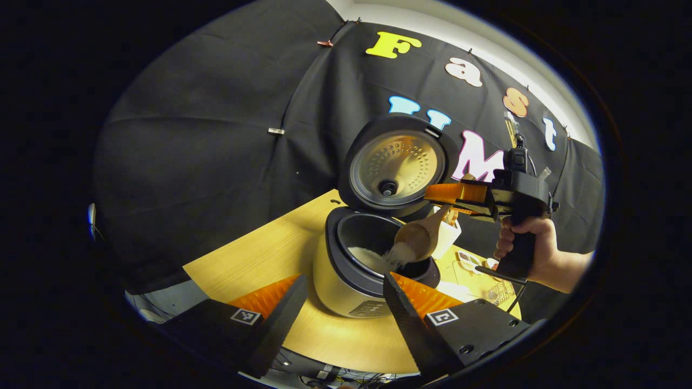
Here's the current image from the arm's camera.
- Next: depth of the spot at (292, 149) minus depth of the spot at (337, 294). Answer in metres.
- It's 0.64m deeper.
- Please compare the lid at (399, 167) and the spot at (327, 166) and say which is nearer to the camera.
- I'd say the lid at (399, 167).
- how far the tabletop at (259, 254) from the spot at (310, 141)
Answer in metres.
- ~0.70m
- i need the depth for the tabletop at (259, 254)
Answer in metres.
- Roughly 0.33m.
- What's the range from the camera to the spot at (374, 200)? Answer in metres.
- That's 0.39m.
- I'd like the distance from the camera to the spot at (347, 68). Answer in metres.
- The depth is 0.70m.
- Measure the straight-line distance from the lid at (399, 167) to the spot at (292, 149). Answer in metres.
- ~0.68m
